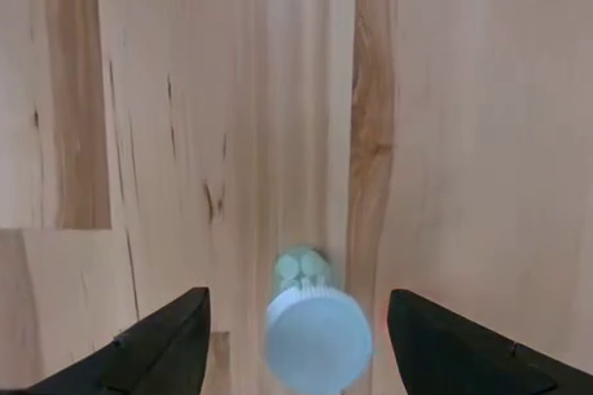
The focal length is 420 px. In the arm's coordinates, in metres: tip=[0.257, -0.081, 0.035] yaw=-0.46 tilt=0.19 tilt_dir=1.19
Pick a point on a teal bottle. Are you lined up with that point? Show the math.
Teal bottle: pixel (317, 325)
Going straight down, the gripper lands at: (308, 309)
Gap right in the picture ~ 0.002 m
Gap up in the picture ~ -0.002 m
Picture right, in the arm's axes = (cos(yaw), sin(yaw)) = (cos(-0.46), sin(-0.46)) = (0.896, -0.444)
Picture up, in the arm's axes = (-sin(yaw), cos(yaw)) = (0.444, 0.896)
Move = gap right * picture right + gap up * picture up = 0.002 * (0.896, -0.444) + (-0.002) * (0.444, 0.896) = (0.001, -0.003) m
New position = tip + move = (0.257, -0.081) + (0.001, -0.003) = (0.258, -0.084) m
Distance to move = sqrt(0.001**2 + (-0.003)**2) = 0.003 m
Lined up (within 0.02 m)? 0.003 < 0.02, so yes
